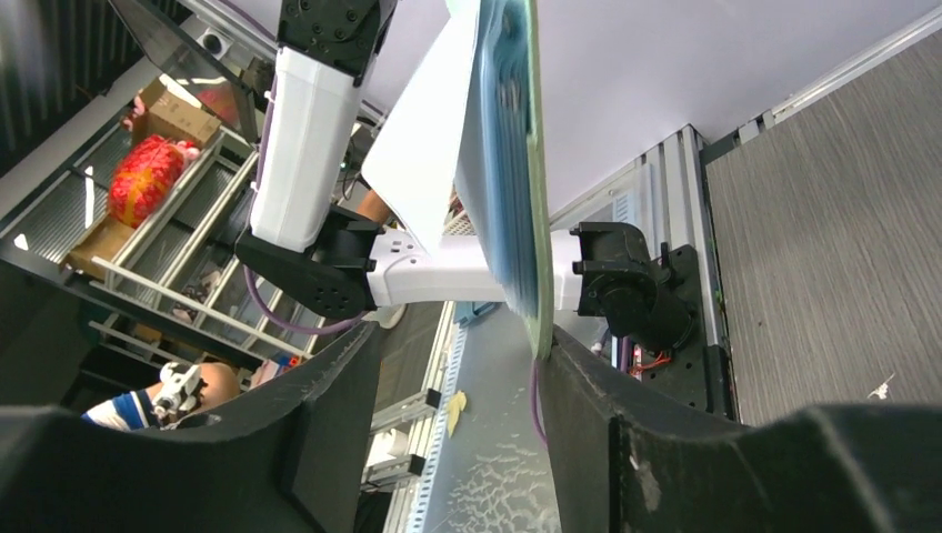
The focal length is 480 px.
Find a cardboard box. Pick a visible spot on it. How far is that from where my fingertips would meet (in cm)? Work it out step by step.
Where the fingertips would meet: at (455, 331), depth ≈ 14.9 cm
Cardboard box: at (102, 239), depth ≈ 321.7 cm
Forward = object depth - fingertip depth = 321.7 - 14.9 = 306.8 cm
Right of the fingertips ≈ -244.8 cm
Down from the fingertips ≈ -24.3 cm
Total distance = √(forward² + right² + down²) = √(306.8² + (-244.8)² + (-24.3)²) = 393.2 cm
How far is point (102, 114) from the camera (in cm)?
367.1
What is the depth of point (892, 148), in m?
0.404
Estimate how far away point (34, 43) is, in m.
2.899
